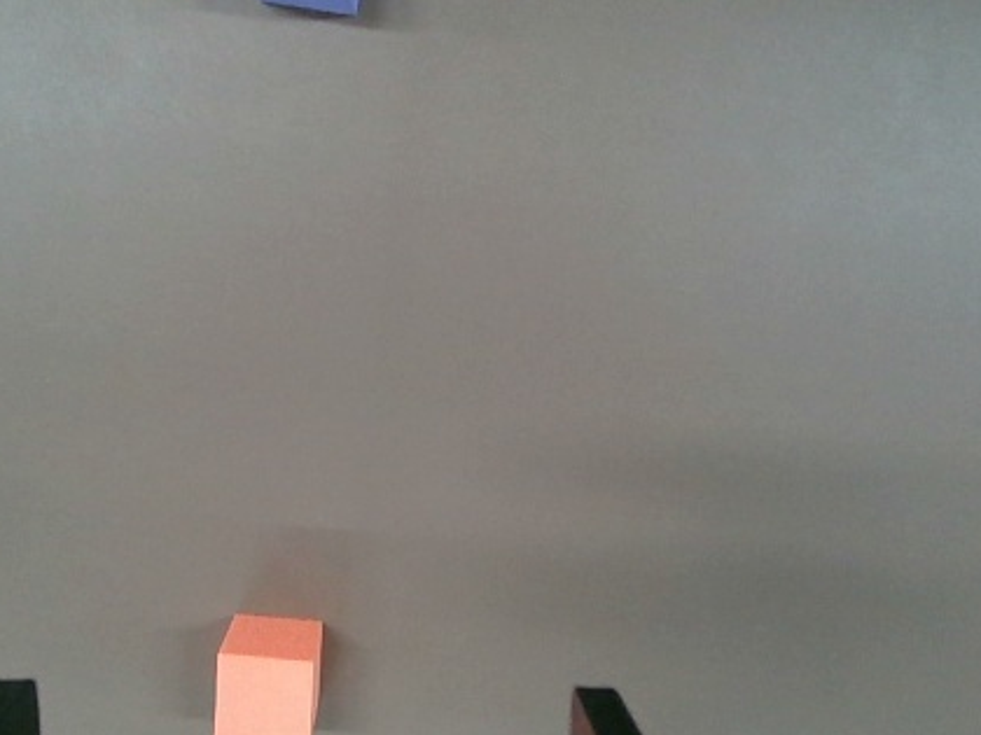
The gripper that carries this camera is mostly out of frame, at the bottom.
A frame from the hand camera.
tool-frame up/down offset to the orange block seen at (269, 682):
17.7 cm down
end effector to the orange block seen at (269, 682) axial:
38.0 cm
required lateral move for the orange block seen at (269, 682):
Left
